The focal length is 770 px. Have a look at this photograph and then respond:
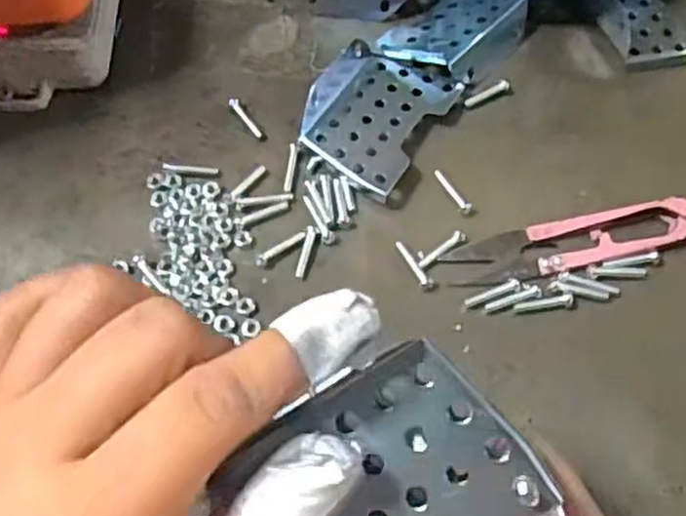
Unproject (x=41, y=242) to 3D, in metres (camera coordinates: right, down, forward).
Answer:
(-0.118, -0.006, 0.301)

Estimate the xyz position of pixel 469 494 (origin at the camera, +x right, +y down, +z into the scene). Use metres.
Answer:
(0.027, 0.050, 0.162)

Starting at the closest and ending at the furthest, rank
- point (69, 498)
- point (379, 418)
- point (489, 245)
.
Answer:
point (69, 498) → point (379, 418) → point (489, 245)

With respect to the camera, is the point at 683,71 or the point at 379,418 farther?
the point at 683,71

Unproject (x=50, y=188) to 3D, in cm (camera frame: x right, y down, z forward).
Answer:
(-11.9, -2.8, 31.2)

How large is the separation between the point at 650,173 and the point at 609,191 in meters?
0.022

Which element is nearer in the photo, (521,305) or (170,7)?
(521,305)

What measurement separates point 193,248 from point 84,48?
0.096 m

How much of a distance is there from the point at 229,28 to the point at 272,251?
12.2 cm

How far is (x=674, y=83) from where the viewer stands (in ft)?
1.152

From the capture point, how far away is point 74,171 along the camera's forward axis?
0.316 metres

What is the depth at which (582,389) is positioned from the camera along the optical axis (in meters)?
0.281

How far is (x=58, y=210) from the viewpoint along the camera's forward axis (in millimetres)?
307

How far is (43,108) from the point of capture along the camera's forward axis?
13.08 inches

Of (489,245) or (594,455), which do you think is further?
(489,245)

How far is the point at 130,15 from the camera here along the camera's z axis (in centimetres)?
35.5

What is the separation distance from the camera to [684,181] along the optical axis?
32.5 centimetres

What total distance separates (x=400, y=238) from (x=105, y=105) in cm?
14.2

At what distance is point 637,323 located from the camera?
0.294 metres

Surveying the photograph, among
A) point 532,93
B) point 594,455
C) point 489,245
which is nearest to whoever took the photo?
point 594,455

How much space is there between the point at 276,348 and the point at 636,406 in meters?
0.177

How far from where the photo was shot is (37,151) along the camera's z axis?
322 millimetres

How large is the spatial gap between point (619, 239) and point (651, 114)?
0.074 m
